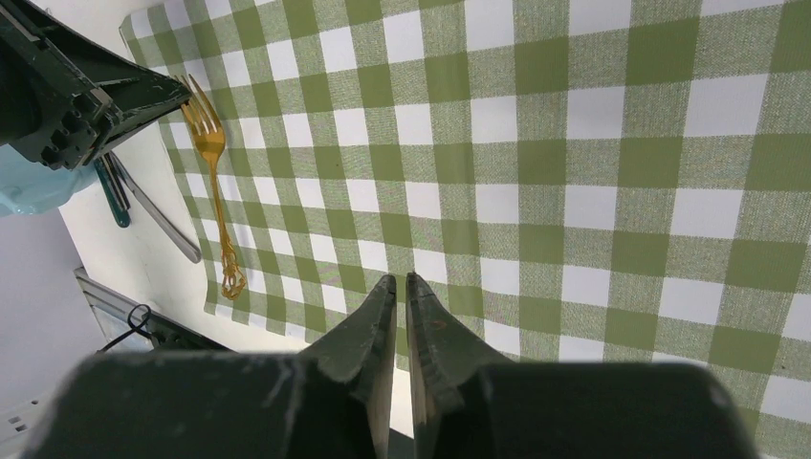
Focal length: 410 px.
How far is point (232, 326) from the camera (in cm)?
47.9
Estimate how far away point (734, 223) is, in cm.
18.6
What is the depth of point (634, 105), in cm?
18.8
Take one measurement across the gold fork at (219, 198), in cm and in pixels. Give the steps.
Physical size: about 21.1 cm
Edge pixels: (193, 79), (240, 291)
Size in pixels = sqrt((240 - 193)^2 + (291 - 79)^2) = 217 px
